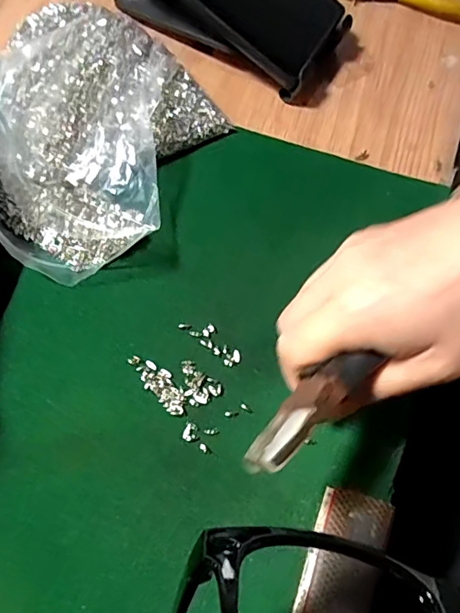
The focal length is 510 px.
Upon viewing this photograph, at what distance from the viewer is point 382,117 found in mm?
360

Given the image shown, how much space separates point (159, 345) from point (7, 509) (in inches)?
4.45

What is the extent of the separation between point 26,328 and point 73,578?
0.133 metres

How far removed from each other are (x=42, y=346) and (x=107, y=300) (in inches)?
1.71

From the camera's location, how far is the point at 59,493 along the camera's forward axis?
0.791 feet

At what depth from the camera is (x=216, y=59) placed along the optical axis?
14.68 inches

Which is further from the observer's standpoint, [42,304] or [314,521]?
[42,304]

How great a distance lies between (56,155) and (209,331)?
13.9 cm

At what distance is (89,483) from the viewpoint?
245 millimetres

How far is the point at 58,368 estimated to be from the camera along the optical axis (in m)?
0.268

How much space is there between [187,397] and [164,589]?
0.306ft

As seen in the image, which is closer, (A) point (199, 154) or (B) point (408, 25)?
(A) point (199, 154)

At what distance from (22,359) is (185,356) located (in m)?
0.089

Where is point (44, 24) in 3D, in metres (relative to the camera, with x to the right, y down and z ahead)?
(-0.111, -0.167, 0.321)

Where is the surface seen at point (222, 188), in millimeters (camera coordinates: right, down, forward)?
(-5, -72, 326)

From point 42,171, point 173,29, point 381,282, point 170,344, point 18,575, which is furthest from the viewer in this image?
point 173,29

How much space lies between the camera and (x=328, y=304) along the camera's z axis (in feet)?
0.668

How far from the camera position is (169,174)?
32.5 centimetres

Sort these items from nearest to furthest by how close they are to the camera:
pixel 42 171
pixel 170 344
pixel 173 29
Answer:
pixel 170 344
pixel 42 171
pixel 173 29

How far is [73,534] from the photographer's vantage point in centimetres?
23.3

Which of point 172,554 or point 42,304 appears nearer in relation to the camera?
point 172,554

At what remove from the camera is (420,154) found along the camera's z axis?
0.348 meters

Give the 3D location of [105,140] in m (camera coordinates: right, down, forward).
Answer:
(-0.074, -0.097, 0.311)
